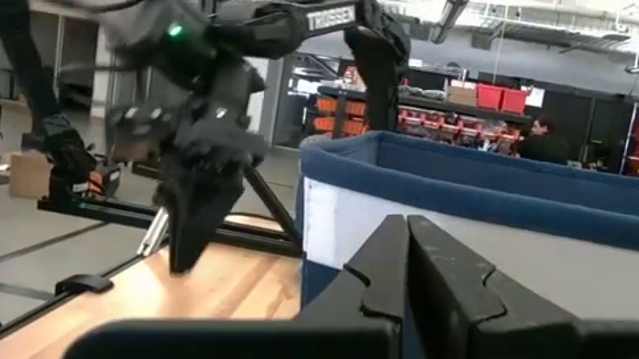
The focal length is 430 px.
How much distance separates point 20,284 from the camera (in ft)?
7.177

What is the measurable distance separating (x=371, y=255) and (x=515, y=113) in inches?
85.56

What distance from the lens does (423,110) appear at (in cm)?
212.0

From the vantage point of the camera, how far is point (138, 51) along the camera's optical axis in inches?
13.85

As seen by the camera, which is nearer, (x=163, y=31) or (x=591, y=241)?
(x=591, y=241)

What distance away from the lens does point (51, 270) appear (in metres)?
2.351

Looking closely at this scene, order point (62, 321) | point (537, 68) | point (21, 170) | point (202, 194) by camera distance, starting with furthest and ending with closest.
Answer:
point (537, 68) > point (21, 170) > point (62, 321) > point (202, 194)

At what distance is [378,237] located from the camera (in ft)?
0.291

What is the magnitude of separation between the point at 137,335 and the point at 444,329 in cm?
5.0

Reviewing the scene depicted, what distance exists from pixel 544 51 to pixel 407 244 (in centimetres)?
494.7

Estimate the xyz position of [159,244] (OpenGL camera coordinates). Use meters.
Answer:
(-0.256, -0.105, -0.731)

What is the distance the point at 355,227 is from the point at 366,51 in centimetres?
54.1

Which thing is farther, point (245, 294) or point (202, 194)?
point (245, 294)

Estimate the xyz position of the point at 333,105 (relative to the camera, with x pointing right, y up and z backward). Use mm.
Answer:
(91, 445, -2554)

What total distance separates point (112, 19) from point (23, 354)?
12.59 inches

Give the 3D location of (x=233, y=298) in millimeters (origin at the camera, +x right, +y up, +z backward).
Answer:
(-110, -157, -589)

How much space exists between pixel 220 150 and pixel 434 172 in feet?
0.618

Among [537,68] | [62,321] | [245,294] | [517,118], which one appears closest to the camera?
[62,321]

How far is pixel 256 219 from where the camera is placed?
88.9 centimetres

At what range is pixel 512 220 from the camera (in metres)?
0.126

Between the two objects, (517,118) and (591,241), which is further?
(517,118)

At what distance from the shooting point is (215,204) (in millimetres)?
360

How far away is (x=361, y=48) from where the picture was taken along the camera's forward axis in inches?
25.17
